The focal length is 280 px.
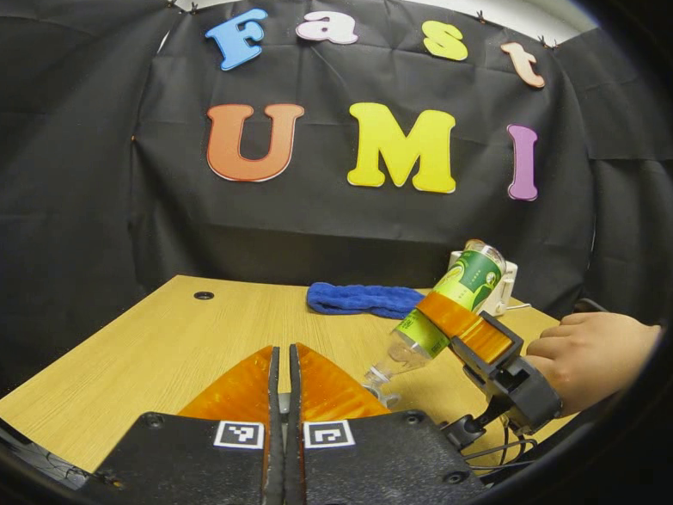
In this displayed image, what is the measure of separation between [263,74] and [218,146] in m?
0.335

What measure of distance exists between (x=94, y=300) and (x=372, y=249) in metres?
0.856

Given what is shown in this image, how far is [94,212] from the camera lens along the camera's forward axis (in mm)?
558

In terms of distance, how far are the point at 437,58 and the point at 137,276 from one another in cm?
135.1

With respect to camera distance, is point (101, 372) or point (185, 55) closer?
point (101, 372)

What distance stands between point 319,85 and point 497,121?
0.615 meters

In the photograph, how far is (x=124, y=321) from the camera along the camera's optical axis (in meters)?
0.404

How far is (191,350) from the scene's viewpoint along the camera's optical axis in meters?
0.383

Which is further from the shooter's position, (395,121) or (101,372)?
(395,121)

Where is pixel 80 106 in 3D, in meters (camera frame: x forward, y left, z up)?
(0.415, 0.712, 0.483)

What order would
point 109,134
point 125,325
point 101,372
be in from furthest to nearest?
point 109,134 > point 125,325 > point 101,372

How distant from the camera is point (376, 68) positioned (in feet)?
2.317

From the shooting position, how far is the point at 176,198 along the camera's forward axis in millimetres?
710

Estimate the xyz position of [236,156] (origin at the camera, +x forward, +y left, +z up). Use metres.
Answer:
(0.730, 0.288, 0.326)

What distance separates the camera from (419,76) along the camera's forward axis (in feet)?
2.318

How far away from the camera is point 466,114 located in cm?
71.9

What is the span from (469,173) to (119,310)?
1210 mm

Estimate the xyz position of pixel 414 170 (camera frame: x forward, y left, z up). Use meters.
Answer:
(0.748, -0.236, 0.261)

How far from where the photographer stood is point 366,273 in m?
0.788

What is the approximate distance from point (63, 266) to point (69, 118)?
0.495 meters

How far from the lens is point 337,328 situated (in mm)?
556

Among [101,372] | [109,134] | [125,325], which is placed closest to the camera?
[101,372]

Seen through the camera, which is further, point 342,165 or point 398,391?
point 342,165
